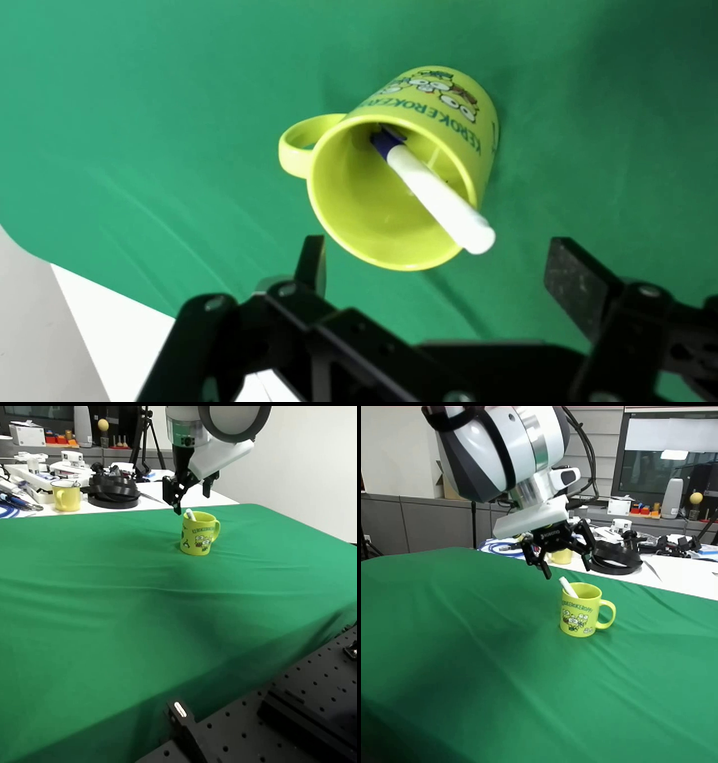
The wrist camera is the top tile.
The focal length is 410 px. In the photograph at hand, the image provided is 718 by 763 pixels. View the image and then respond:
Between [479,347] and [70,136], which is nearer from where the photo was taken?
[479,347]

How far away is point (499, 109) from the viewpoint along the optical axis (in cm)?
25.0

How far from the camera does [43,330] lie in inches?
53.05

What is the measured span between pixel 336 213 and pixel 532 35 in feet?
0.477

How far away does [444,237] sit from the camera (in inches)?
8.55

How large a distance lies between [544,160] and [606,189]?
0.133 feet

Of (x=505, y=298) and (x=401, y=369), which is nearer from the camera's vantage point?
(x=401, y=369)

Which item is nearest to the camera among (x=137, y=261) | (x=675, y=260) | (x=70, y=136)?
(x=675, y=260)

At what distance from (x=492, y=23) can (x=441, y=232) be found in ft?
0.394

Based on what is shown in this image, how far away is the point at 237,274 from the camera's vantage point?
1.438ft

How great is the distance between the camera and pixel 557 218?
0.270 metres

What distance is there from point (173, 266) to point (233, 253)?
109mm

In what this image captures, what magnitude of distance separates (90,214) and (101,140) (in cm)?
12.8

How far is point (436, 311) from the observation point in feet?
1.161

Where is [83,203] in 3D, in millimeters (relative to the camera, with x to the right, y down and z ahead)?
(-329, 0, 488)

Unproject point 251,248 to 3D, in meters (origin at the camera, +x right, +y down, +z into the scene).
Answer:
(-0.108, 0.045, 0.408)

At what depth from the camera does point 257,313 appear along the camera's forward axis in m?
0.112

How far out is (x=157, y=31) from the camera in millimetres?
321

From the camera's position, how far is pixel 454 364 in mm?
89

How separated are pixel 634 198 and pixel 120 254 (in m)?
0.541

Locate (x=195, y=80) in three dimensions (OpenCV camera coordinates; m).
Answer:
(-0.133, -0.098, 0.330)

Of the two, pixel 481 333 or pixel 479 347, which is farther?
pixel 481 333

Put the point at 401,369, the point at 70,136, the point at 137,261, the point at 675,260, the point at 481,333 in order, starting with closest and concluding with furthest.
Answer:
the point at 401,369, the point at 675,260, the point at 481,333, the point at 70,136, the point at 137,261
